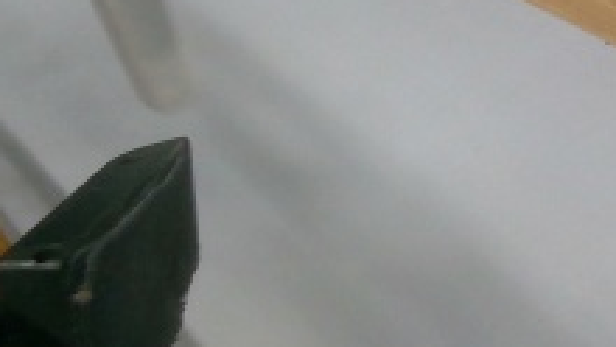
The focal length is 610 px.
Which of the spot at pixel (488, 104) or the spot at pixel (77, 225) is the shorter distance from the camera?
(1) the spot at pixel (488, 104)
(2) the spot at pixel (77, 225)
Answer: (2) the spot at pixel (77, 225)
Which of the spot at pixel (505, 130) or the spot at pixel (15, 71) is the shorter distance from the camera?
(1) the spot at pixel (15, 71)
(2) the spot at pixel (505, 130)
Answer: (2) the spot at pixel (505, 130)
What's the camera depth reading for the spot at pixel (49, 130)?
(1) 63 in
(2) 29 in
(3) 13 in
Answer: (3) 13 in
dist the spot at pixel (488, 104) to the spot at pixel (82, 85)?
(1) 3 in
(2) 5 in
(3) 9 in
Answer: (3) 9 in
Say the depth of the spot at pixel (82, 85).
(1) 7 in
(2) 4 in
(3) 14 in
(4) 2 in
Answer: (3) 14 in
